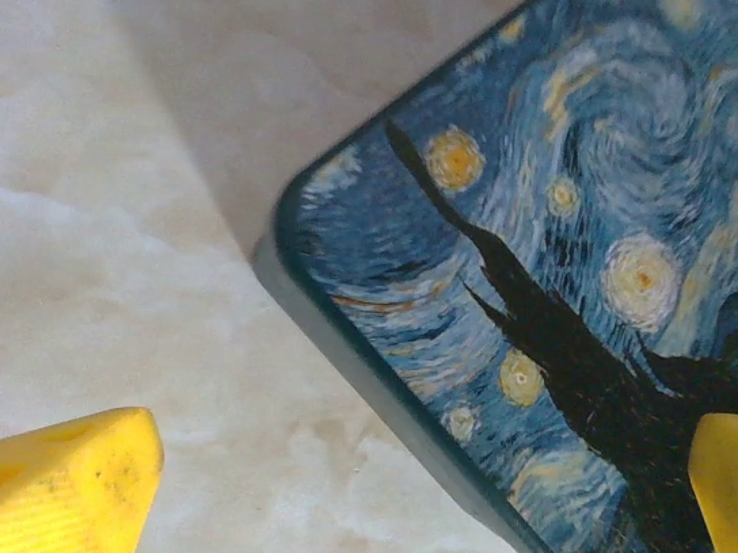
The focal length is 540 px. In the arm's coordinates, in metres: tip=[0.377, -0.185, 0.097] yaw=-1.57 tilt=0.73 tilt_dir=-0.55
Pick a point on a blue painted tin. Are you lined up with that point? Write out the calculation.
Blue painted tin: pixel (567, 225)
Going straight down, the gripper lands at: (407, 431)
Offset right in the picture: about 0.037 m
Offset up in the picture: about 0.042 m
Picture right, in the arm's axes = (cos(yaw), sin(yaw)) = (cos(-1.57), sin(-1.57)) = (0.001, -1.000)
Picture up, in the arm's axes = (-sin(yaw), cos(yaw)) = (1.000, 0.001)
Move = offset right * picture right + offset up * picture up = 0.037 * (0.001, -1.000) + 0.042 * (1.000, 0.001) = (0.042, -0.037) m
New position = tip + move = (0.377, -0.185) + (0.042, -0.037) = (0.419, -0.222) m
Distance to move = sqrt(0.042^2 + (-0.037)^2) = 0.056 m
Lined up (within 0.02 m)? 0.056 >= 0.02, so no
